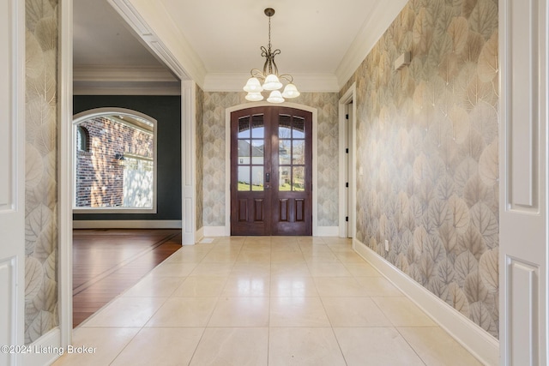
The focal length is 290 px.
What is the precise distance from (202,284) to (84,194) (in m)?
5.14

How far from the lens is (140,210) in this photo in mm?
5941

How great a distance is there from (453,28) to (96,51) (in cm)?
485

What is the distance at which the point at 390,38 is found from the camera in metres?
2.96

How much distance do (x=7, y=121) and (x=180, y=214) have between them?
196 inches

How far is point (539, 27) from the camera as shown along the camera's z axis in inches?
39.2

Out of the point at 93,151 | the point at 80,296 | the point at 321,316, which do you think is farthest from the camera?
the point at 93,151

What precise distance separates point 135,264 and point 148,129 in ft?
17.0

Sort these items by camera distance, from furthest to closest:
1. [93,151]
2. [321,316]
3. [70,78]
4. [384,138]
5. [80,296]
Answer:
[93,151]
[384,138]
[80,296]
[321,316]
[70,78]

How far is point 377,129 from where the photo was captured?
3.36 meters

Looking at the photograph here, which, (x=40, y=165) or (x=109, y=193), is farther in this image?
(x=109, y=193)

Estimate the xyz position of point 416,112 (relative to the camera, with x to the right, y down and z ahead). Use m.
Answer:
(1.20, -0.60, 2.44)

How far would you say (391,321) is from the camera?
6.92 ft

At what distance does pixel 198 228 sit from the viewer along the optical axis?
16.2ft

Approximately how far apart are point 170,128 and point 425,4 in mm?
4986

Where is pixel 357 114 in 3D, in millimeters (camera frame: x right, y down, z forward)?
(1194, -990, 4160)

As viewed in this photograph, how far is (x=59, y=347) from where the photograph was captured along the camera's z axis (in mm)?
1717

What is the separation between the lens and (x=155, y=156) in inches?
236

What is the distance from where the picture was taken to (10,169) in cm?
118

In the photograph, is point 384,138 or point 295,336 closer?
point 295,336

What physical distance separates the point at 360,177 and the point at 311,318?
2.35 meters

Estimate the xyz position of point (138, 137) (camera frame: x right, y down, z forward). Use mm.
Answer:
(-3816, -1276, 8094)
